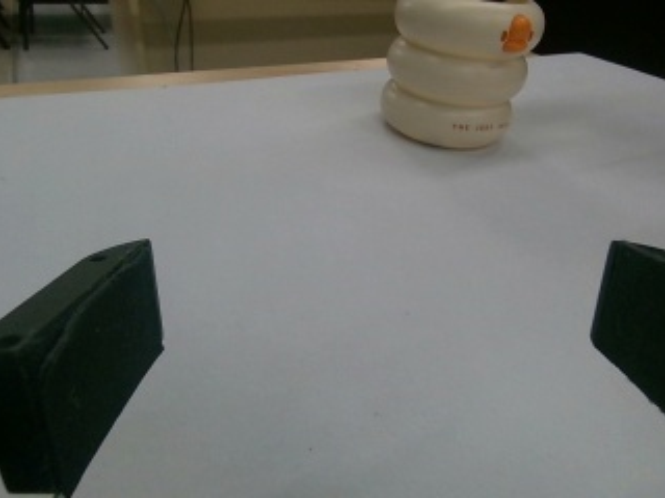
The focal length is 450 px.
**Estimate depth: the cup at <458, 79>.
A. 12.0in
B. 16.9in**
A.

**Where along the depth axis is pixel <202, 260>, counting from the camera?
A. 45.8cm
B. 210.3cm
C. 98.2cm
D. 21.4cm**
D.

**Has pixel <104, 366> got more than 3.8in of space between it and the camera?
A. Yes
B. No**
B.

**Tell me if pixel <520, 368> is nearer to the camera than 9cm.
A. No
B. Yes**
A.

